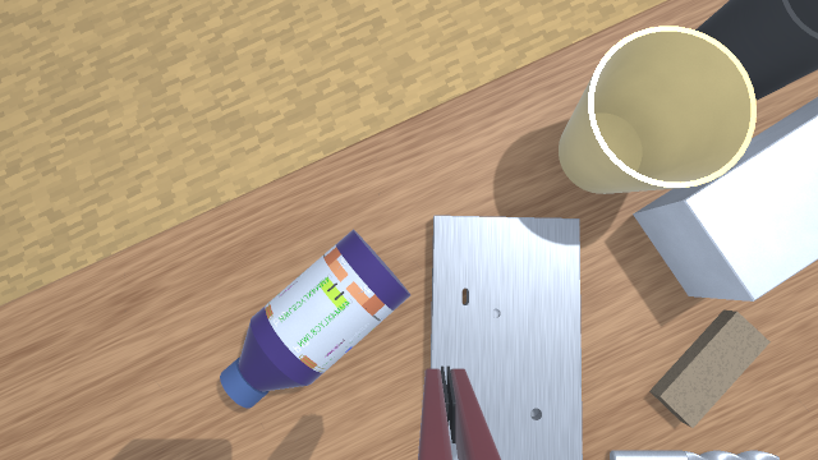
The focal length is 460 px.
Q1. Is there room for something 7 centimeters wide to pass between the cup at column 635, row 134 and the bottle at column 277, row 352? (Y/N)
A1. Y.

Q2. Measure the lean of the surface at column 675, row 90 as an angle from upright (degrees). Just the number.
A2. 8

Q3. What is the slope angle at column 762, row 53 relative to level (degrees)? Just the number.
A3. 90

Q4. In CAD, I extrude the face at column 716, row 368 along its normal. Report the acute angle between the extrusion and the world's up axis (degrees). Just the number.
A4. 0

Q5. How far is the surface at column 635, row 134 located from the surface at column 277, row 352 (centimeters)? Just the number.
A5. 29

